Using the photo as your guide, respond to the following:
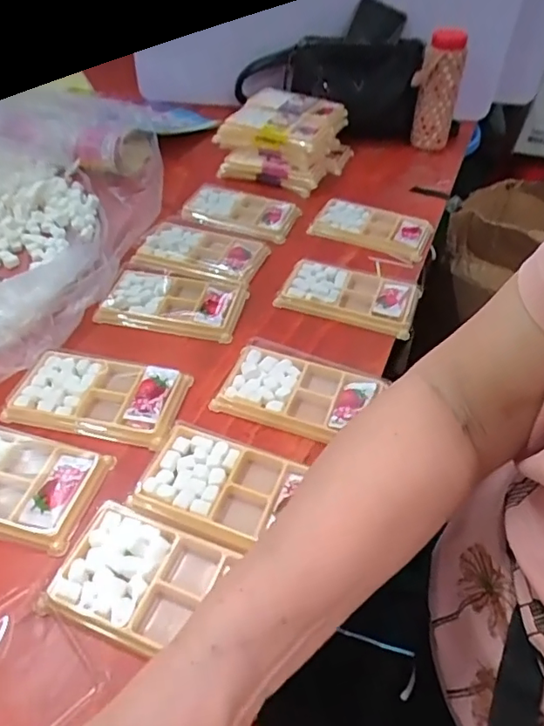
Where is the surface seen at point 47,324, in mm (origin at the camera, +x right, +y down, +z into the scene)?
(-204, -35, 481)

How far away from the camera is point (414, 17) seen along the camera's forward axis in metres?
0.79

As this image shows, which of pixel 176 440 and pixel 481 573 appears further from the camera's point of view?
pixel 176 440

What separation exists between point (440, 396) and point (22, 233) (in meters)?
0.51

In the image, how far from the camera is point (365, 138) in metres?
0.84

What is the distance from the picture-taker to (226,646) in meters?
0.21

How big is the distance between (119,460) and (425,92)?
0.70m

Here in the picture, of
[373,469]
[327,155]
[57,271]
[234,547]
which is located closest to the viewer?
[373,469]

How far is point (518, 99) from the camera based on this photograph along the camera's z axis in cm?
96.5

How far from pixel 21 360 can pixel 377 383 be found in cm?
30.4

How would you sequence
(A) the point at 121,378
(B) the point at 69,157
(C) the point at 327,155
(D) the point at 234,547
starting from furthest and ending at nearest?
(C) the point at 327,155
(B) the point at 69,157
(A) the point at 121,378
(D) the point at 234,547

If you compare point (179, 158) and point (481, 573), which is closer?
point (481, 573)

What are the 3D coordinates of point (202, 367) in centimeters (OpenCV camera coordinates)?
(-6.2, 0.4, 47.3)

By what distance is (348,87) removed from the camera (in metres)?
0.81

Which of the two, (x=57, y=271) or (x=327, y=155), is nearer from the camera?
(x=57, y=271)

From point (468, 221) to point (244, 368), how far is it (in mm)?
383

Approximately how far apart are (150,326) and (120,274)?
8.4cm

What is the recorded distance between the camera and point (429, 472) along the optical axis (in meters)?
0.29

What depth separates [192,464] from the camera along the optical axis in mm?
390

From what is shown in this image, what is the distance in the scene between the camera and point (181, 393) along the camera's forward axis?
448 mm

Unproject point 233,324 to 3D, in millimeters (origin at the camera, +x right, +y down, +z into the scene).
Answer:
(-37, -37, 512)

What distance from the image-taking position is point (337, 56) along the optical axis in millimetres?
807

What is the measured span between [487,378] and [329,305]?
24.2cm
